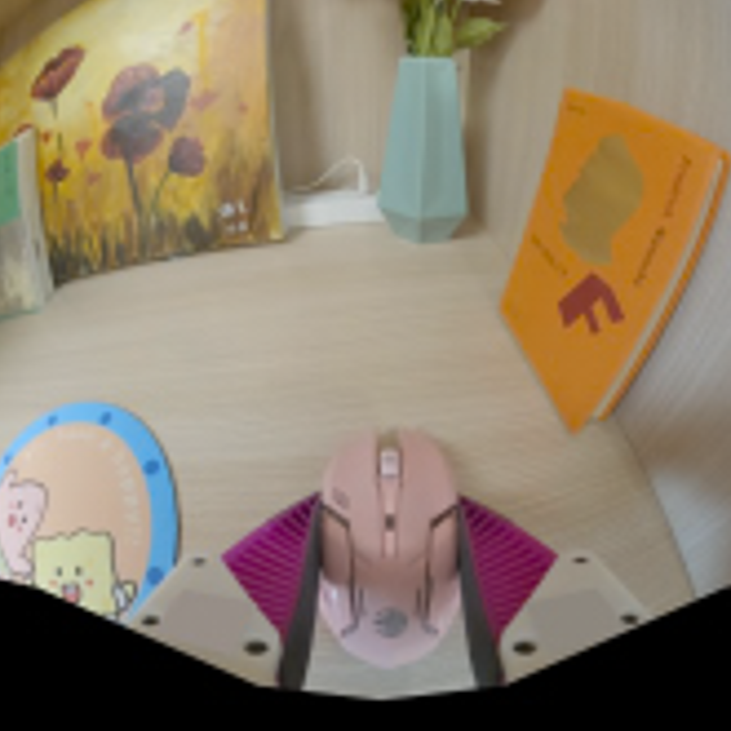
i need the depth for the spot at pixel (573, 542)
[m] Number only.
0.172
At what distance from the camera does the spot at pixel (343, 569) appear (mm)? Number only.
129
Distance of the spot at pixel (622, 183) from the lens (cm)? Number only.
15.0
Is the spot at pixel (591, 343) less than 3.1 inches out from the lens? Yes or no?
no
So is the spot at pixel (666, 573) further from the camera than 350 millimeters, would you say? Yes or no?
no
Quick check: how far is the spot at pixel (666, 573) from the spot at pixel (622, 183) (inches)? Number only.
8.7
